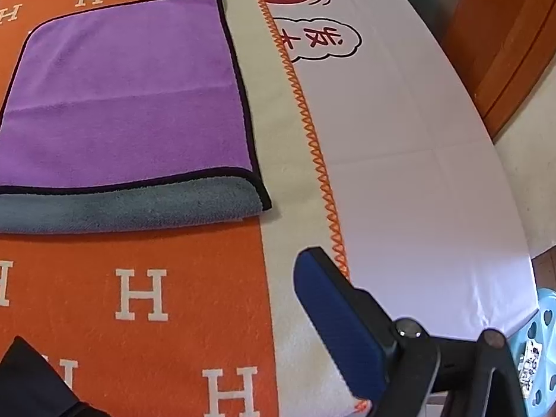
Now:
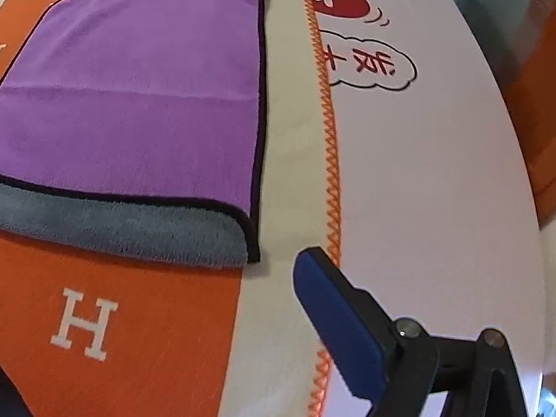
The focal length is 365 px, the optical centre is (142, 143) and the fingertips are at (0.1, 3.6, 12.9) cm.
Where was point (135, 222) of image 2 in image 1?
[165, 199]
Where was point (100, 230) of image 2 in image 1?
[137, 212]
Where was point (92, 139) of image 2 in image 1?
[106, 141]
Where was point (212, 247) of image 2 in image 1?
[233, 204]
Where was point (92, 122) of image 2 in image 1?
[102, 127]
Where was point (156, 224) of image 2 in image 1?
[182, 197]
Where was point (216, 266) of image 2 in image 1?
[239, 218]
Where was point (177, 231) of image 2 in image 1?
[201, 198]
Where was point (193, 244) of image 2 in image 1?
[217, 205]
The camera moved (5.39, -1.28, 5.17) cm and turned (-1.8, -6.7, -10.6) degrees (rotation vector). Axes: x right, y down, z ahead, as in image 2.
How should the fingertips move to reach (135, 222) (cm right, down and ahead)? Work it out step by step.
Match in image 1: (165, 199)
Lens distortion: small
Corrected for the turn = (165, 199) rotated by (1.8, 6.7, 10.6) degrees = (198, 195)
Parallax in x = 198 − 135 = 63 px
Pixels from centre = 198 − 142 = 56 px
Depth = (focal length × move right − pixels from centre × move ahead) / parallax = (365 × 5.39 − 56 × 5.17) / 63 = (1967.35 − 289.52) / 63 = 1677.83 / 63 = 26.6 cm
Right of the camera = (x − centre x) × depth / focal length = (135 − 142) × 26.6 / 365 = -0.5 cm
Down from the camera = (y − centre y) × depth / focal length = (222 − 143) × 26.6 / 365 = 5.8 cm
Offset = (right, down, depth) − fingertips = (-0.5, 5.8, 26.6) − (0.1, 3.6, 12.9) = (-0.6, 2.2, 13.7) cm
Between the fingers? no
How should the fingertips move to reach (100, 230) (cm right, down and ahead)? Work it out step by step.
Match in image 1: (137, 212)
Lens distortion: small
Corrected for the turn = (137, 212) rotated by (1.8, 6.7, 10.6) degrees = (168, 202)
Parallax in x = 168 − 100 = 68 px
Pixels from centre = 168 − 142 = 26 px
Depth = (focal length × move right − pixels from centre × move ahead) / parallax = (365 × 5.39 − 26 × 5.17) / 68 = (1967.35 − 134.42) / 68 = 1832.93 / 68 = 27.0 cm
Right of the camera ≈ -3.2 cm
Down from the camera ≈ 6.6 cm
Offset = (right, down, depth) − fingertips = (-3.2, 6.6, 27.0) − (0.1, 3.6, 12.9) = (-3.3, 3.0, 14.1) cm
Between the fingers? no
